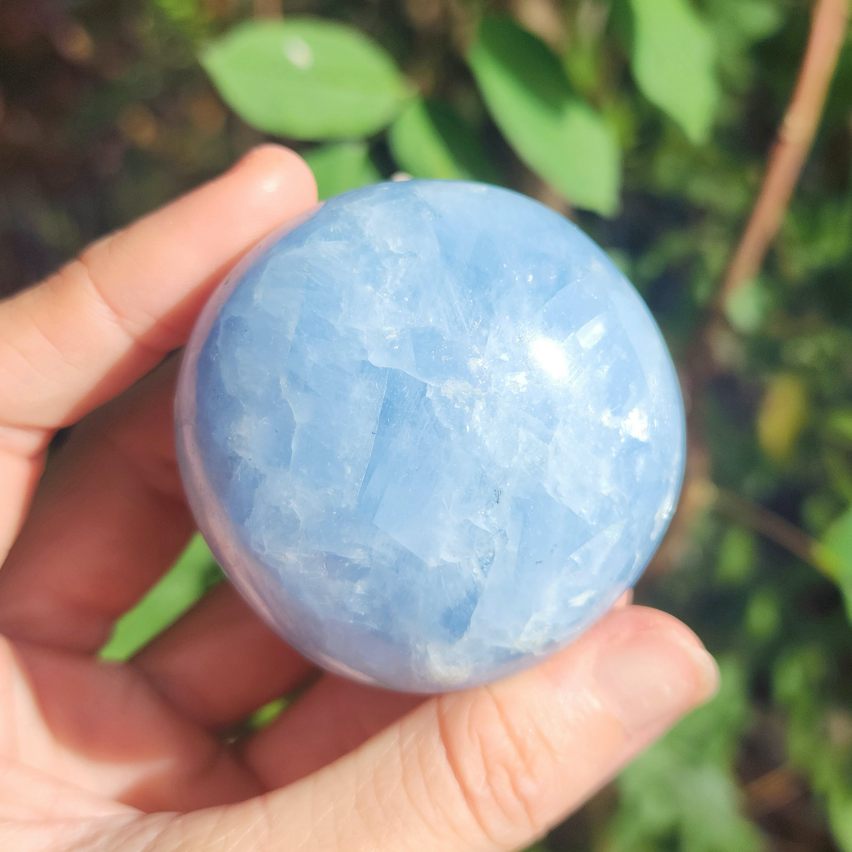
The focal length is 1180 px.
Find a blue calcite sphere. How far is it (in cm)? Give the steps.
Location: (428, 432)
Edge pixels: (304, 219), (555, 649)
Size in pixels = √((555 − 304)² + (649 − 219)²) = 498 px
Physical size ≈ 6.9 cm
Depth = focal length × physical size / size in pixels = 1180 × 6.9 / 498 = 16.3 cm
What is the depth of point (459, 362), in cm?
16.2
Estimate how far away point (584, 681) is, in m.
0.183
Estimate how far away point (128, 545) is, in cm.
23.8
